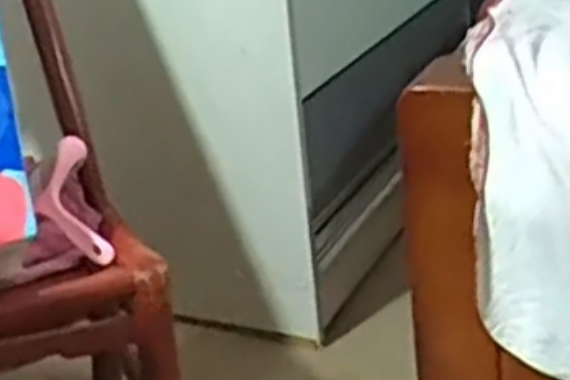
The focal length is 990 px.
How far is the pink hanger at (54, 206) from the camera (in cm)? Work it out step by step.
Opposite edges: (65, 135), (100, 265)
Physical span ≈ 15.8 cm
Span in the image = sqrt((100 - 65)^2 + (265 - 135)^2) = 135 px
Depth = focal length * physical span / span in the image = 990 * 15.8 / 135 = 115.9 cm
